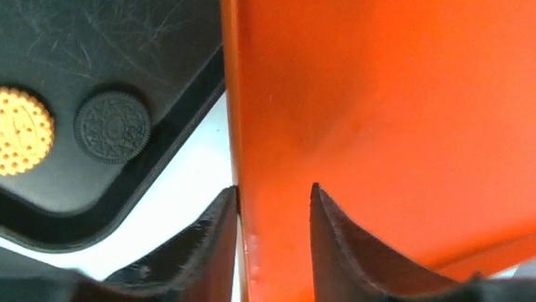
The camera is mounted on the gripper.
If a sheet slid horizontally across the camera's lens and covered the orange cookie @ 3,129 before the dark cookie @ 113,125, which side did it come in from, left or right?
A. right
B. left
B. left
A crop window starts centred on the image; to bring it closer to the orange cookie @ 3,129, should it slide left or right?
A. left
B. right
A. left
